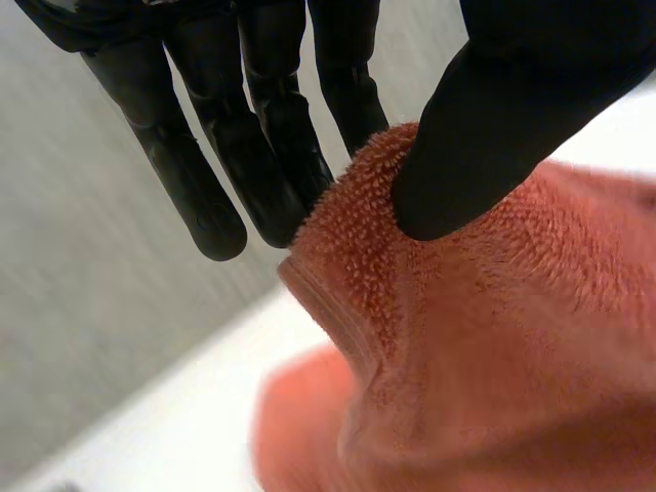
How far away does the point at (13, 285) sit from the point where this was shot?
52.1 cm
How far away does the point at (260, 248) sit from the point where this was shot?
67.5 cm
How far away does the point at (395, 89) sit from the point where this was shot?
79.4 cm
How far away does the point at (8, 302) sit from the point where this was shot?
51.8 cm
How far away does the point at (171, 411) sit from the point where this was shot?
56.4 cm
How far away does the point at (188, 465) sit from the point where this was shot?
41.6 cm
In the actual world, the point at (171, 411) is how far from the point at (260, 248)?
27.7 cm
